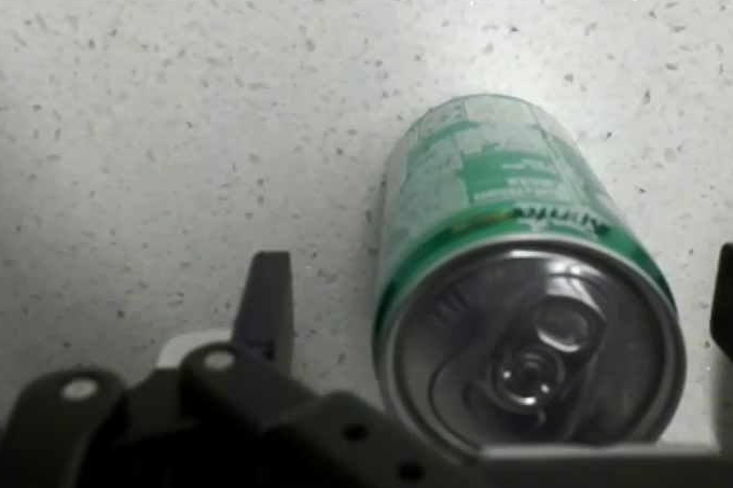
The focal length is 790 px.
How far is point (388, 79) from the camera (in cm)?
22.9
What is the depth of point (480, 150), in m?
0.174
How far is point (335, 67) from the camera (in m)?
0.228
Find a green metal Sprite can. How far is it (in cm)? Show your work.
Position in the image: (527, 340)
Edge pixels: (378, 279), (654, 263)
Span in pixels = sqrt((654 - 378)**2 + (279 - 263)**2) = 276 px
Real span ~ 4.9 cm
Depth = focal length * real span / span in pixels = 790 * 4.9 / 276 = 14.0 cm
